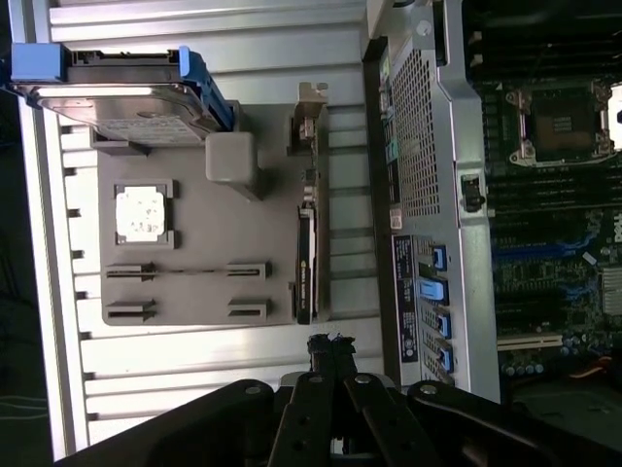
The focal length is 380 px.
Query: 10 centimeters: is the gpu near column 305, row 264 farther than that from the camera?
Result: yes
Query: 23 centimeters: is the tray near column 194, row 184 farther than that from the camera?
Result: yes
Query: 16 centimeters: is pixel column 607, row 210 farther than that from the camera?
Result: yes
